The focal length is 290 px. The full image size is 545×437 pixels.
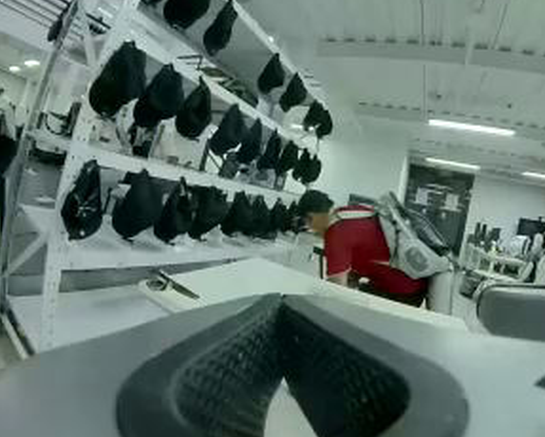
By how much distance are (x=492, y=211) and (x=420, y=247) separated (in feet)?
18.101

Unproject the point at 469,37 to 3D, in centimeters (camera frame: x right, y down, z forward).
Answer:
(178.4, -153.2, 190.0)

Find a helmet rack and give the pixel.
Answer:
[171,137]

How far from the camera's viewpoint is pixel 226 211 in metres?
1.393

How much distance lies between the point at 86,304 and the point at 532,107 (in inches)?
204.08

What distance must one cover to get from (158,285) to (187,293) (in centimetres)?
7.0

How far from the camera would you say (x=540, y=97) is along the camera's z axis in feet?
8.549

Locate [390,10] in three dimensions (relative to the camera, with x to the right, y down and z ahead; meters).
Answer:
(1.124, -1.907, 2.111)

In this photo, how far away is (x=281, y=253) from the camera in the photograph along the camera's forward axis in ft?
7.963

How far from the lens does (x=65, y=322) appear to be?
125.5 centimetres

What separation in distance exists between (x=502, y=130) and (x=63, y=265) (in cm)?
471.0

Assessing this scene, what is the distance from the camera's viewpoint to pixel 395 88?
3750mm

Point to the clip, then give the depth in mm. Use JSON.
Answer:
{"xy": [168, 282], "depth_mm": 674}

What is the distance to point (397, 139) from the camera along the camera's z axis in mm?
5135

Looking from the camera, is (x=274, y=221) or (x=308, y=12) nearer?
(x=274, y=221)

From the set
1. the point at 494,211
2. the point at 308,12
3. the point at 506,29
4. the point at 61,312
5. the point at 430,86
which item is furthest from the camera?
the point at 494,211

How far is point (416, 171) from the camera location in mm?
5610

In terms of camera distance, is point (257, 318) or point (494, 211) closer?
point (257, 318)

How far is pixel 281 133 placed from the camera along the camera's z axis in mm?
1801
